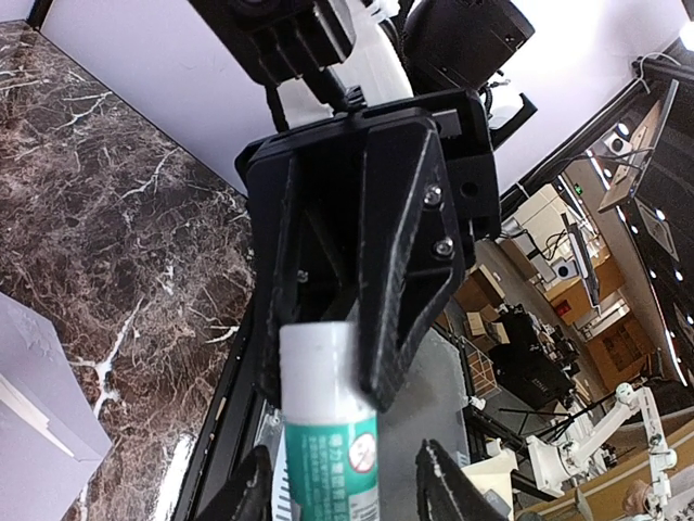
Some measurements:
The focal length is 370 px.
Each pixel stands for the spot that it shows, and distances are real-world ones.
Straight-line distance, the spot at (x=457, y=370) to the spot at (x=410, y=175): 80 cm.
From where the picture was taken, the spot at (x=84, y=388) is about 26 cm away.
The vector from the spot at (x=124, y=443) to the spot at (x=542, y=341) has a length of 363 cm.
